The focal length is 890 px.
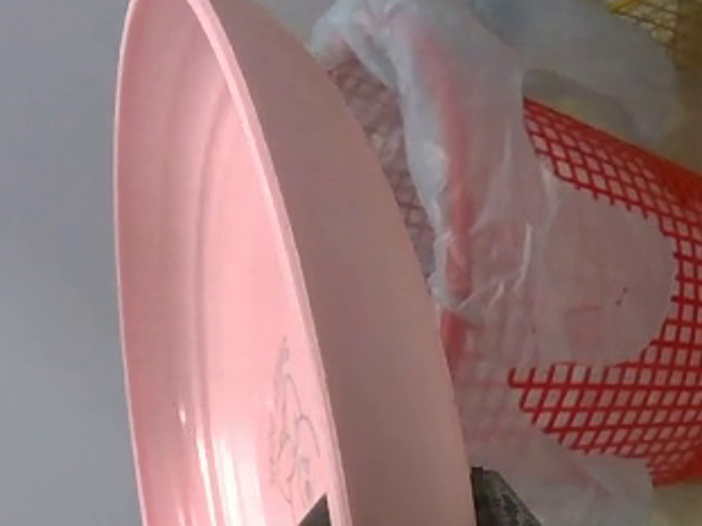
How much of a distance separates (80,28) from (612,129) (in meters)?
0.367

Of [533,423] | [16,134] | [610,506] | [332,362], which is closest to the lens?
[332,362]

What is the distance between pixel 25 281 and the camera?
61.2 cm

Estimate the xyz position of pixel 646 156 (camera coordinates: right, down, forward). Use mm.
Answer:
(140, -50, 419)

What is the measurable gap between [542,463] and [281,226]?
0.274 m

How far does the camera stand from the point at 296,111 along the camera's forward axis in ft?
0.365

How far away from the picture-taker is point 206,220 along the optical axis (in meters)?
0.243

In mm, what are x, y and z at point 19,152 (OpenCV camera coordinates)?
(-212, -69, 606)

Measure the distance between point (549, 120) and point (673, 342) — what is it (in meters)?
0.110

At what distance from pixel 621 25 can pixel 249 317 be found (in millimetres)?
256

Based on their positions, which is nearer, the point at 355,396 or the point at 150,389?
the point at 355,396

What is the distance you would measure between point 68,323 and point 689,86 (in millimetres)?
430

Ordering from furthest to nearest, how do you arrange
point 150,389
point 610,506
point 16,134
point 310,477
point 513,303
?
point 16,134, point 610,506, point 513,303, point 150,389, point 310,477

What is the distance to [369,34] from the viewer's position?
1.279 ft

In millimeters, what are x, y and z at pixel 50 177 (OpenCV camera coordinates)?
(-195, -54, 613)

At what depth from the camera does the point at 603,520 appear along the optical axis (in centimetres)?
38.0

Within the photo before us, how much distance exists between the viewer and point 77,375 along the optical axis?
2.057 feet

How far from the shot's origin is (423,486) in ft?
0.311

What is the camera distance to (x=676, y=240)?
1.268ft

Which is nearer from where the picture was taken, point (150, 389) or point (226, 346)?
point (226, 346)

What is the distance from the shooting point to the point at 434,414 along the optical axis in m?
0.099

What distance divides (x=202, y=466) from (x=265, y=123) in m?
0.176

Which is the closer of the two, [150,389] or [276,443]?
[276,443]
